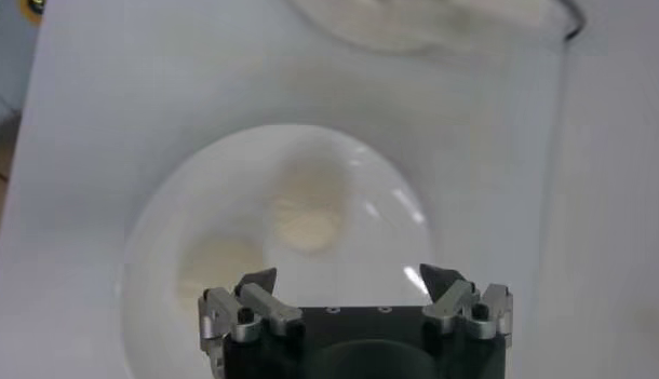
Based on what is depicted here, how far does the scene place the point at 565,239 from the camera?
463 millimetres

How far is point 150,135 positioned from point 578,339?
0.533 meters

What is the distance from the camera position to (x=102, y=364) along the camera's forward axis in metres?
0.307

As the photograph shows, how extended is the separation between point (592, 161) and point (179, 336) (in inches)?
20.36

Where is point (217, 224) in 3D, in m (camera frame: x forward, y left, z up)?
(0.335, 0.105, -0.032)

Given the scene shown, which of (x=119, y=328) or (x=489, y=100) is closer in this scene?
(x=119, y=328)

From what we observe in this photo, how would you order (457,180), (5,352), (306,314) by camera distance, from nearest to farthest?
(306,314)
(5,352)
(457,180)

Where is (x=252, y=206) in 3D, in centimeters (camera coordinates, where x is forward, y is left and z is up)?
(34.6, 7.5, -1.7)

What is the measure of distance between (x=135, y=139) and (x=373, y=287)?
27.9 cm

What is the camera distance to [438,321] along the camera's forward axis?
0.492 ft

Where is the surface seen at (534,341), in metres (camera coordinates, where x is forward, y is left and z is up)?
(0.479, -0.282, -0.209)

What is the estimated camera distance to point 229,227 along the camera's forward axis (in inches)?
13.35

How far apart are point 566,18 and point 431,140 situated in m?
0.293

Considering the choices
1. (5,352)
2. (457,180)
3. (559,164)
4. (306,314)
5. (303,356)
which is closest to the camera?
(303,356)

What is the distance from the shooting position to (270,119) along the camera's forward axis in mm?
359

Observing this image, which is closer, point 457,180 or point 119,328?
point 119,328

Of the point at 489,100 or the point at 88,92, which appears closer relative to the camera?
the point at 88,92

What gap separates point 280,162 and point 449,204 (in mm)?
216

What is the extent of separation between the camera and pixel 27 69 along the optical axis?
728mm

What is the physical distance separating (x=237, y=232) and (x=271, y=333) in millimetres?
203

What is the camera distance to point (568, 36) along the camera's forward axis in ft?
1.633

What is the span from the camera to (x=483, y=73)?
1.473 ft

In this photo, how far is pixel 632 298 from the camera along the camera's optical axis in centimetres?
38.2
